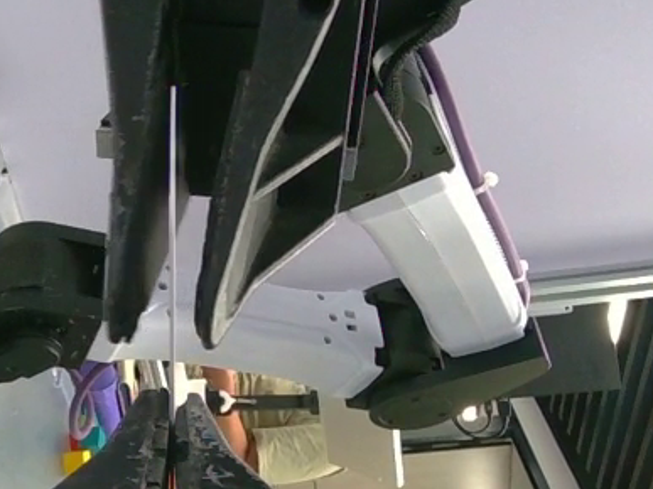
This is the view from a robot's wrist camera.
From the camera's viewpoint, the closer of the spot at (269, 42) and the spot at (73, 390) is the spot at (269, 42).
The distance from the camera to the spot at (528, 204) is 0.81 metres.
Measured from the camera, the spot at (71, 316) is 0.40 metres away.
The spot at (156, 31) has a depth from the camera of 0.16 metres.
